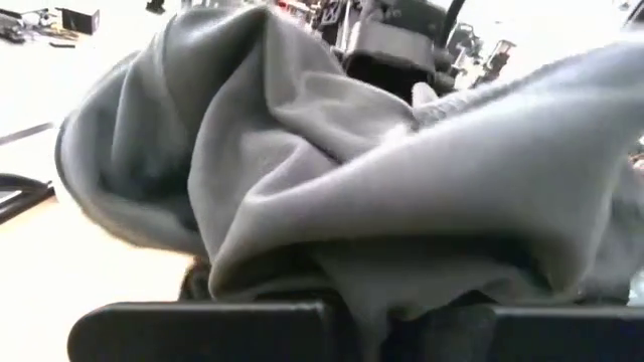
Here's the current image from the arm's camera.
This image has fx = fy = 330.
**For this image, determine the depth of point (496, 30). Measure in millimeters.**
3529 millimeters

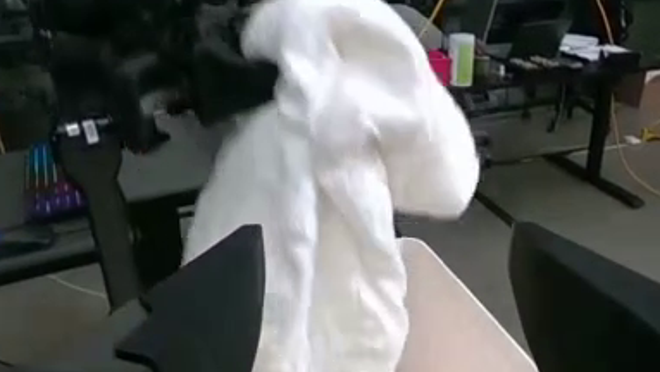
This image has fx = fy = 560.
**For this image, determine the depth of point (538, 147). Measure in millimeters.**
3900 millimeters

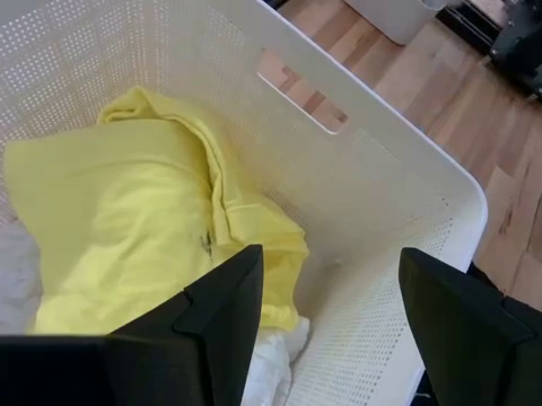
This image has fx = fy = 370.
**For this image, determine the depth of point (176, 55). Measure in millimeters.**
308 millimeters

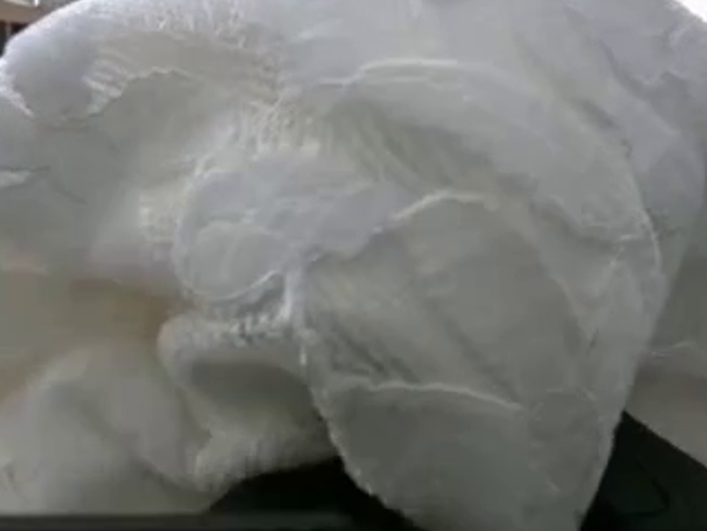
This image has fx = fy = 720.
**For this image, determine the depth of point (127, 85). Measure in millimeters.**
83 millimeters

